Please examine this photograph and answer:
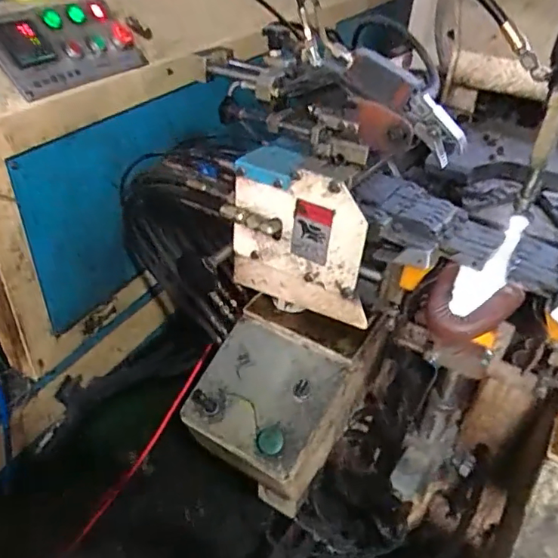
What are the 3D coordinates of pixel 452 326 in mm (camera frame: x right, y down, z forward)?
(200, 55, 595)

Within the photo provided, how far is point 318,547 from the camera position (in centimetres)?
120.4

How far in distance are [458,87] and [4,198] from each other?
0.845 metres

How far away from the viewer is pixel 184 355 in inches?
52.86

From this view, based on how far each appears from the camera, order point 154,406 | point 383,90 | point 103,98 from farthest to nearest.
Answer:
point 154,406 → point 103,98 → point 383,90

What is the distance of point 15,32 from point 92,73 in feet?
0.408

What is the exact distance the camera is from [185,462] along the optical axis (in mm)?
1303

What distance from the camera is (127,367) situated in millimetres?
1211

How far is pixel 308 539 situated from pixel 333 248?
82.3 cm

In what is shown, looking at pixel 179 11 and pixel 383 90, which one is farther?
pixel 179 11

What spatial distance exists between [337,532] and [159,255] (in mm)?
799

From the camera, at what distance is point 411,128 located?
0.646 m

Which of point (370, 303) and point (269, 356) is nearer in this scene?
point (370, 303)

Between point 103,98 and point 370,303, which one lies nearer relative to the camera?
point 370,303

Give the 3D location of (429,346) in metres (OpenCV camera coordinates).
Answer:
(0.201, 0.090, 0.692)

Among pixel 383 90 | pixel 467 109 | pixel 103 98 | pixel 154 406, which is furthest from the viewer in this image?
pixel 154 406

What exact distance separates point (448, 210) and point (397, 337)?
1.346 ft

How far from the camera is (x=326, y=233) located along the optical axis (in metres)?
0.671

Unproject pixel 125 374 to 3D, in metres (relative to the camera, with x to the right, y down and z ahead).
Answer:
(-0.365, 0.228, 1.210)

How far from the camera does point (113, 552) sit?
118.0 cm

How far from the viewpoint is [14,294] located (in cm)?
85.5

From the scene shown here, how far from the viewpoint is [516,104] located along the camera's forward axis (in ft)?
3.291

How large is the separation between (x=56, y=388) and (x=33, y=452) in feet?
0.430
